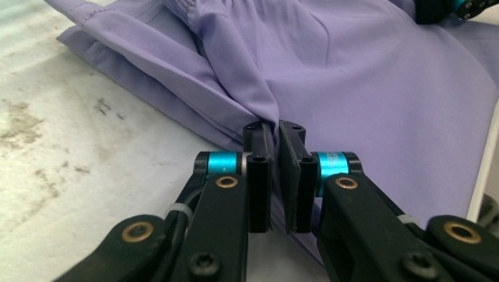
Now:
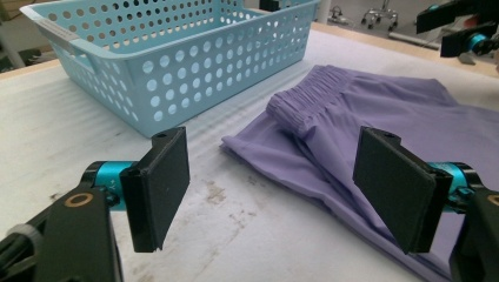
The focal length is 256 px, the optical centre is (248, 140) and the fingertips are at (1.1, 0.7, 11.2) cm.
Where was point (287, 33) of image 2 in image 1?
out of view
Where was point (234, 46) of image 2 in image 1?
out of view
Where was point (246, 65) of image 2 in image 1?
out of view
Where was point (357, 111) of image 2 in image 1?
[305, 1]
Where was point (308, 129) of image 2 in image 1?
[202, 19]
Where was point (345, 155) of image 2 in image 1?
[266, 72]
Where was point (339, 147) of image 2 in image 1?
[258, 56]
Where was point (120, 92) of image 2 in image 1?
out of view
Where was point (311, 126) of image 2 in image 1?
[206, 12]
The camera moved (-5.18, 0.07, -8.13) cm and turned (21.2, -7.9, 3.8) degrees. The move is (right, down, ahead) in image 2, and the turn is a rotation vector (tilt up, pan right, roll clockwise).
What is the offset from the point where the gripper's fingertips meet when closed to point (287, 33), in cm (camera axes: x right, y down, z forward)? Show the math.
Match in image 1: out of view, so can't triangulate
Depth ≈ 32.2 cm
Right of the camera ≈ 5.0 cm
Down from the camera ≈ -13.6 cm
Offset = (right, down, depth) − fingertips = (5.0, -13.6, 32.2) − (1.1, 0.7, 11.2) = (3.9, -14.3, 21.0) cm
Between the fingers? no
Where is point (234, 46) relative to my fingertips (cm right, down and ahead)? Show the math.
Match in image 1: out of view, so can't triangulate
Depth ≈ 25.6 cm
Right of the camera = (x − centre x) × depth ÷ focal length = (234 − 248) × 25.6 ÷ 256 = -1.4 cm
Down from the camera = (y − centre y) × depth ÷ focal length = (46 − 140) × 25.6 ÷ 256 = -9.4 cm
Offset = (right, down, depth) − fingertips = (-1.4, -9.4, 25.6) − (1.1, 0.7, 11.2) = (-2.5, -10.1, 14.4) cm
Between the fingers? no
